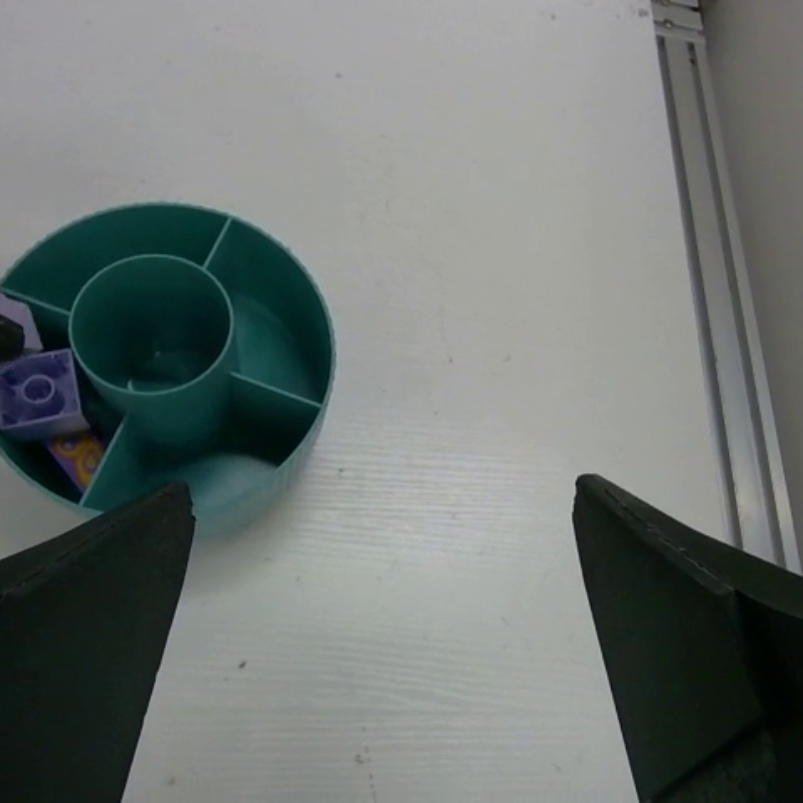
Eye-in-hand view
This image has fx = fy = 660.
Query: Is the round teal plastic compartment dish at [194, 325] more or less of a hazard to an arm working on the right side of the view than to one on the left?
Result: Less
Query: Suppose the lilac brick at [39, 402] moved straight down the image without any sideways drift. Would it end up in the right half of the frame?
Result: No
